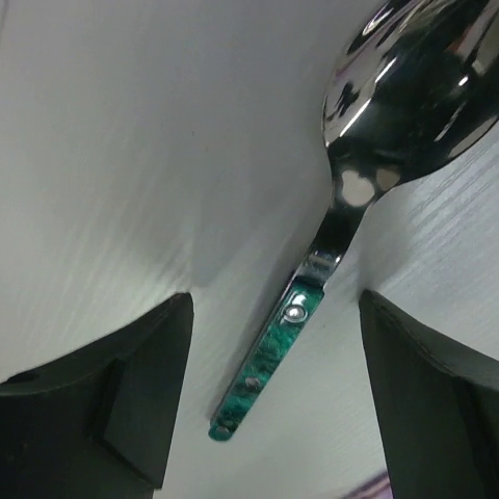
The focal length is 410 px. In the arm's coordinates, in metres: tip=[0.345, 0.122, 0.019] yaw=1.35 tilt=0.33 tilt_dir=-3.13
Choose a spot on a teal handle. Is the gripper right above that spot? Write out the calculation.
Teal handle: at (293, 311)
Spot straight below the gripper: (275, 302)
Offset right in the picture ≈ 0.008 m
Offset up in the picture ≈ 0.002 m
Picture right, in the arm's axes = (cos(yaw), sin(yaw)) = (cos(1.35), sin(1.35)) = (0.219, 0.976)
Picture up, in the arm's axes = (-sin(yaw), cos(yaw)) = (-0.976, 0.219)
Move = offset right * picture right + offset up * picture up = 0.008 * (0.219, 0.976) + 0.002 * (-0.976, 0.219) = (0.000, 0.008) m
New position = tip + move = (0.345, 0.122) + (0.000, 0.008) = (0.345, 0.130) m
Distance to move = sqrt(0.000^2 + 0.008^2) = 0.008 m
Lined up (within 0.02 m)? 0.008 < 0.02, so yes
